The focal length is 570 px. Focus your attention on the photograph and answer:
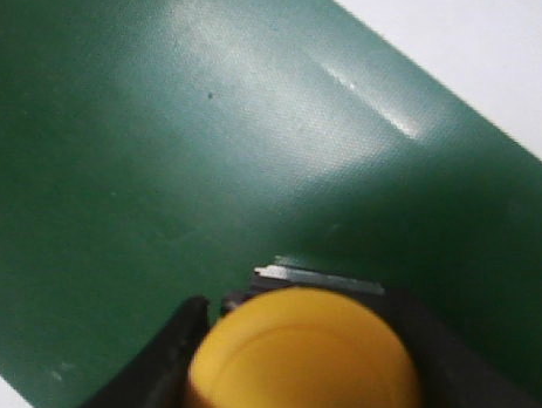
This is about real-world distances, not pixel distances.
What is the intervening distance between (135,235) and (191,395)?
89 millimetres

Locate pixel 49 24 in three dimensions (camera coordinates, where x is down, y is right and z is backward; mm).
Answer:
(-54, -67, -176)

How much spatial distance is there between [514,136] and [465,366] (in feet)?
0.505

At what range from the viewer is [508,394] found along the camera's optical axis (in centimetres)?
7.6

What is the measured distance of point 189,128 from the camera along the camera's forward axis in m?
0.167

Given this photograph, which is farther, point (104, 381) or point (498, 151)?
point (104, 381)

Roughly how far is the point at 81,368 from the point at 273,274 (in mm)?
63

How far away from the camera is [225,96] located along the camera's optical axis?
6.49 inches

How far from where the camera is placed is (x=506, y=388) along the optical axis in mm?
78

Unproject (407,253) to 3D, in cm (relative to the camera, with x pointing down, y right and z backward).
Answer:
(1.3, 3.7, -15.5)

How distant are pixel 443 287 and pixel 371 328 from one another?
2.82 inches

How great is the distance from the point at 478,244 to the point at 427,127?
34 millimetres

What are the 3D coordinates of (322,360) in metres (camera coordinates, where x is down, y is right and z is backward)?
(0.023, 0.008, -0.085)

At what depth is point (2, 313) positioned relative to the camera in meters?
0.177

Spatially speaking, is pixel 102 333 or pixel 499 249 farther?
pixel 102 333

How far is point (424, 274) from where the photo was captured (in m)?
0.155

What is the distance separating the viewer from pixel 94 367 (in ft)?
0.563

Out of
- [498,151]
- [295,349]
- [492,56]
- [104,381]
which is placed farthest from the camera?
[492,56]

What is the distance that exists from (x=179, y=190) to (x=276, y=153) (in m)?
0.030

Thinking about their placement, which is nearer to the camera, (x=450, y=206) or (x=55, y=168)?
(x=450, y=206)

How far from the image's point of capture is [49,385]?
0.571 ft

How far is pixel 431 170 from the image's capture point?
0.154m

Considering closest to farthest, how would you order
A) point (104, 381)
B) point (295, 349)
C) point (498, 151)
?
1. point (295, 349)
2. point (498, 151)
3. point (104, 381)
